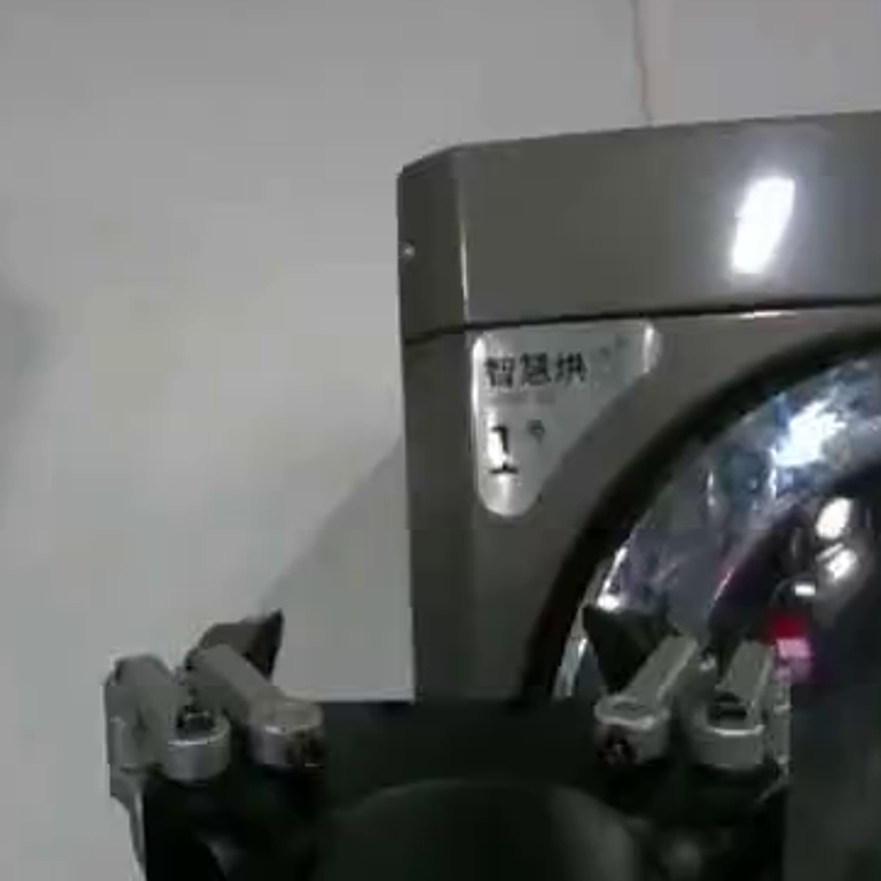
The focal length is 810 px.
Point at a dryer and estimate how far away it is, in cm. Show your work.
Location: (796, 364)
Opposite edges: (785, 120), (812, 647)
Span in pixels = √((812 − 785)² + (647 − 120)²) = 528 px
Real span ≈ 34.3 cm
Distance = focal length × real span ÷ span in pixels = 810 × 34.3 ÷ 528 = 52.6 cm
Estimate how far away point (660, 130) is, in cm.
53.6
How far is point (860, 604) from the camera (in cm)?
52.0
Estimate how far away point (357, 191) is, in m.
1.143
